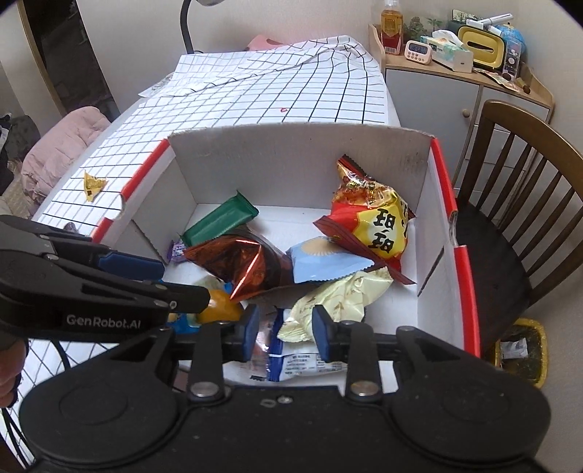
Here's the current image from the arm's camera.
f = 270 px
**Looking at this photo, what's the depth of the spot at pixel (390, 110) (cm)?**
43.8

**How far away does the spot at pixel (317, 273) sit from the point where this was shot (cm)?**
20.5

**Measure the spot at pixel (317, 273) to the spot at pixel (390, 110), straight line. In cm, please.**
40.0

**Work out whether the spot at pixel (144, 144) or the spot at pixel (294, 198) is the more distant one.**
spot at pixel (144, 144)

